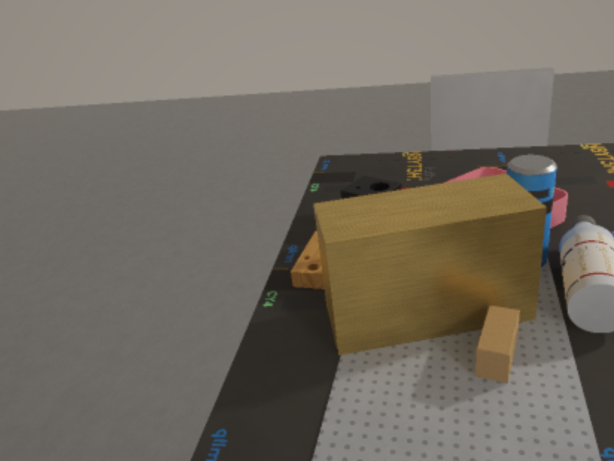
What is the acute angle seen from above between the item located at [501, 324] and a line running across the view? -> 64 degrees
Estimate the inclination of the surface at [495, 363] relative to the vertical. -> 0 degrees
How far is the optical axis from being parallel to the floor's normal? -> 62 degrees
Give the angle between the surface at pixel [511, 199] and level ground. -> 0 degrees
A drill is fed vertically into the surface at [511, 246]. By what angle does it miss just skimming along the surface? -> 0 degrees
